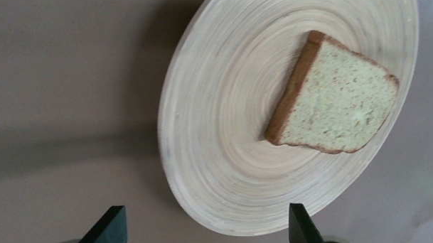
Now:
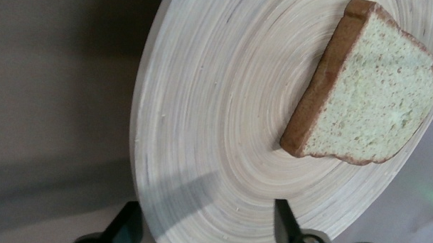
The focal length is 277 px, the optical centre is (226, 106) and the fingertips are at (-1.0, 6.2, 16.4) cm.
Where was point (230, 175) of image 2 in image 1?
[225, 157]
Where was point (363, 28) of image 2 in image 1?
[318, 51]
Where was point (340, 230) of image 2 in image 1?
[320, 207]
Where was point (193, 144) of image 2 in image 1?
[197, 133]
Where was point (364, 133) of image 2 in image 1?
[332, 128]
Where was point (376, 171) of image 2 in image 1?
[351, 160]
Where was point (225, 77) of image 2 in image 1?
[217, 89]
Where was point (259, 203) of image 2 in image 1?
[250, 180]
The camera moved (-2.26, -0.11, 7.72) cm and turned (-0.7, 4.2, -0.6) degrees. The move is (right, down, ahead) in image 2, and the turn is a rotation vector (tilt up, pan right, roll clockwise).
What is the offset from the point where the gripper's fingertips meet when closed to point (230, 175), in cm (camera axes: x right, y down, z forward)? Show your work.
In image 1: (225, 157)
Lens distortion: small
Corrected for the turn = (225, 157) rotated by (0.7, -4.2, 0.6) degrees = (204, 154)
Shift in x = 204 − 230 = -26 px
Pixels from centre = 204 − 226 = -22 px
Depth = (focal length × move right − pixels from centre × move ahead) / shift = (277 × (-2.26) − (-22) × 7.72) / (-26) = (-626.02 − (-169.84)) / (-26) = -456.18 / (-26) = 17.5 cm
Right of the camera = (x − centre x) × depth / focal length = (230 − 226) × 17.5 / 277 = 0.3 cm
Down from the camera = (y − centre y) × depth / focal length = (175 − 106) × 17.5 / 277 = 4.4 cm
Offset = (right, down, depth) − fingertips = (0.3, 4.4, 17.5) − (-1.0, 6.2, 16.4) = (1.3, -1.8, 1.1) cm
If I closed now, would that point be between the fingertips? maybe
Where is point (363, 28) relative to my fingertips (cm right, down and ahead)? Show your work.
In image 1: (318, 51)
Lens distortion: small
Corrected for the turn = (318, 51) rotated by (0.7, -4.2, 0.6) degrees = (297, 50)
Shift in x = 297 − 363 = -66 px
Pixels from centre = 297 − 226 = 71 px
Depth = (focal length × move right − pixels from centre × move ahead) / shift = (277 × (-2.26) − 71 × 7.72) / (-66) = (-626.02 − 548.12) / (-66) = -1174.14 / (-66) = 17.8 cm
Right of the camera ≈ 9.0 cm
Down from the camera ≈ -5.1 cm
Offset = (right, down, depth) − fingertips = (9.0, -5.1, 17.8) − (-1.0, 6.2, 16.4) = (10.0, -11.3, 1.4) cm
If I closed now, would that point be between the fingertips? no
